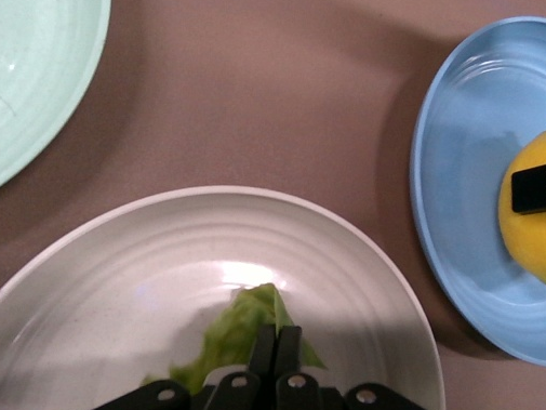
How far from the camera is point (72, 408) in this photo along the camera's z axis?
163 millimetres

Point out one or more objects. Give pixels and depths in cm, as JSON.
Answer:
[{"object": "lettuce", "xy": [238, 336], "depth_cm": 16.7}]

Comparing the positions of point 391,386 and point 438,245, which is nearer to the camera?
point 391,386

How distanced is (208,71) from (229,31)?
0.023 m

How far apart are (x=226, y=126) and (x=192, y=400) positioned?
0.119 meters

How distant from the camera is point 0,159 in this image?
154 mm

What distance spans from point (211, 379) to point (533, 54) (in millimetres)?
254

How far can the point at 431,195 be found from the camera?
22.1 cm

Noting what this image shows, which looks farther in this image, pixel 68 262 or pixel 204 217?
pixel 204 217

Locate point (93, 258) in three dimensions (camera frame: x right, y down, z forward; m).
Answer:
(-0.066, 0.020, 0.159)

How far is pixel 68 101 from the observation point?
5.97 inches

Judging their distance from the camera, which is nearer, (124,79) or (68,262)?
(68,262)

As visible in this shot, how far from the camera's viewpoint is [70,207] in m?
0.174

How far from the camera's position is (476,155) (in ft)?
0.763

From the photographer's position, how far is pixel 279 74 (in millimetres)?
206

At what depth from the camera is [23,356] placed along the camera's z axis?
0.155m

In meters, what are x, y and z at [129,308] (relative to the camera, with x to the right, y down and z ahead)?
(-0.057, 0.042, 0.172)

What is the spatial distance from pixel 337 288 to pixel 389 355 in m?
0.041
